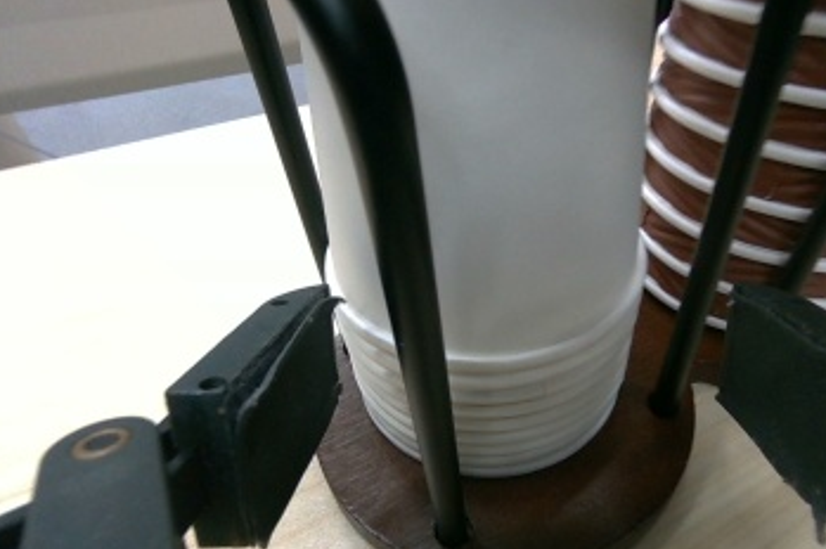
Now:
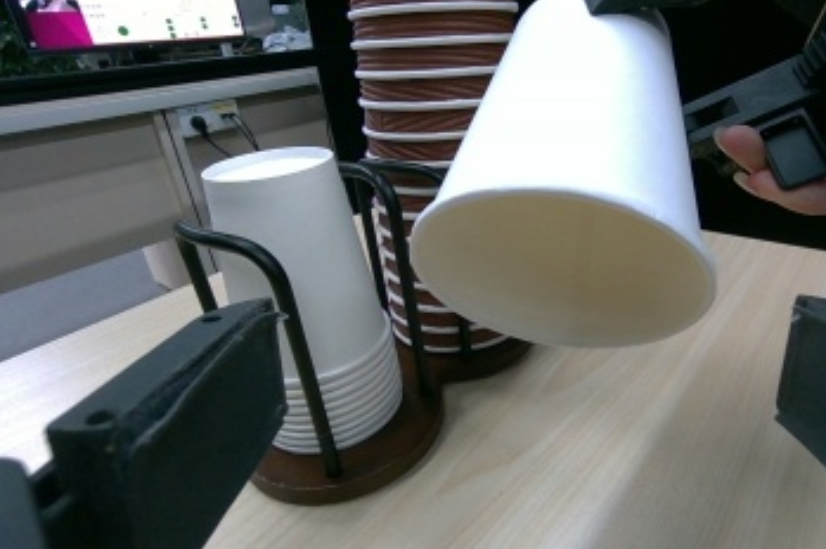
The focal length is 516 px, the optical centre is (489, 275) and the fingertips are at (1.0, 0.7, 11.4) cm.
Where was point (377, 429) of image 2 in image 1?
[549, 463]
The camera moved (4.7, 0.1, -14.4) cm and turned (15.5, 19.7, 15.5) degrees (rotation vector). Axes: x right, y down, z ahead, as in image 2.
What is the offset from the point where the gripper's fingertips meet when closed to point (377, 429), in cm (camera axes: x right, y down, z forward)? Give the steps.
Same point in image 1: (549, 463)
Lens distortion: small
Corrected for the turn = (549, 463) rotated by (-15.5, -19.7, -15.5) degrees = (443, 641)
Disparity in y = 641 - 429 = 212 px
Pixels from centre = 641 - 275 = 366 px
Depth = (focal length · move down - pixels from centre · move ahead) / disparity = (516 · 0.1 - 366 · (-14.4)) / 212 = (51.6 - (-5270.4)) / 212 = 5322 / 212 = 25.1 cm
Right of the camera = (x - centre x) · depth / focal length = (377 - 489) · 25.1 / 516 = -5.4 cm
Down from the camera = (y - centre y) · depth / focal length = (429 - 275) · 25.1 / 516 = 7.5 cm
From the fingertips = (right, down, depth) - fingertips = (-5.4, 7.5, 25.1) - (1.0, 0.7, 11.4) = (-6.4, 6.8, 13.7) cm
Between the fingers? no
